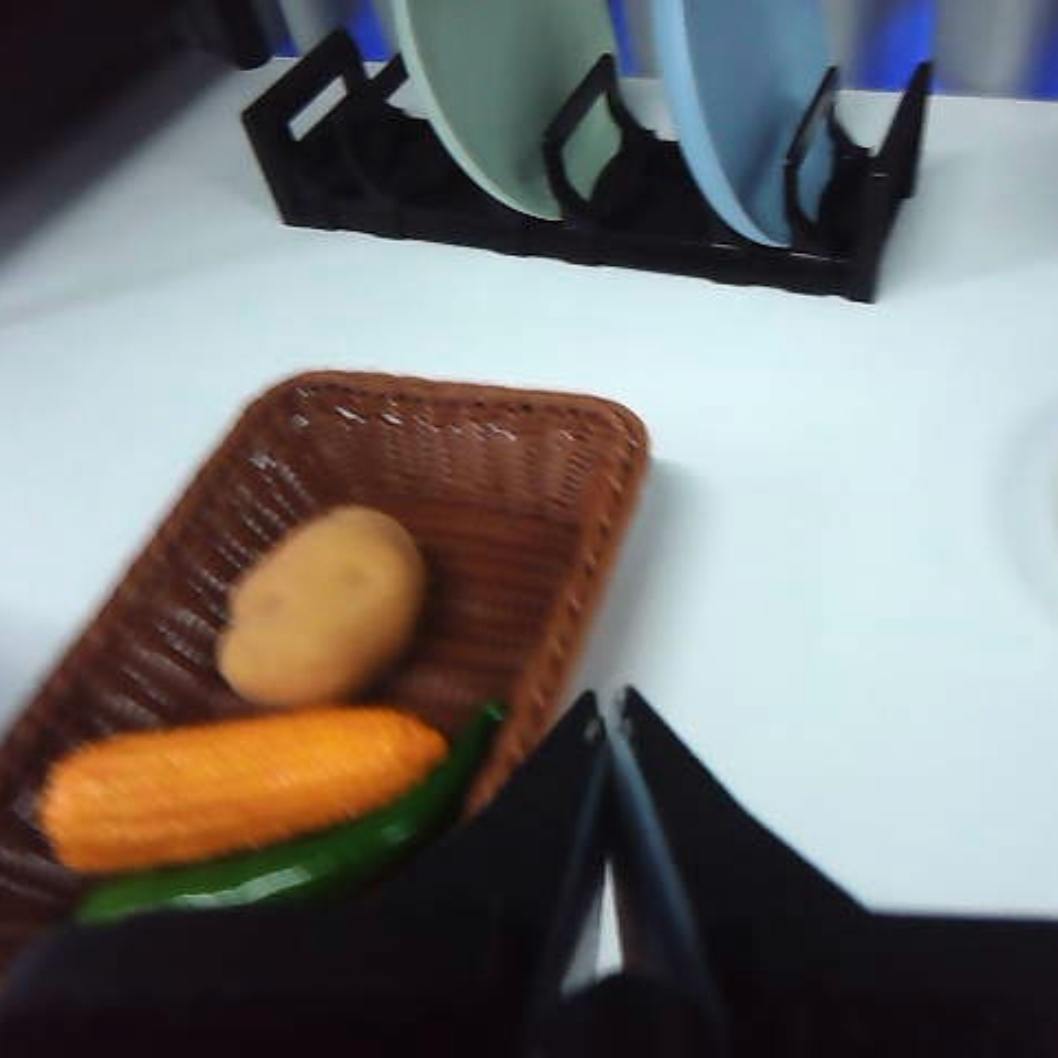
The estimated width of the corn at (184, 794) is 1.7 in.
Measured from the camera, the corn at (184, 794) is 13.5 in away.
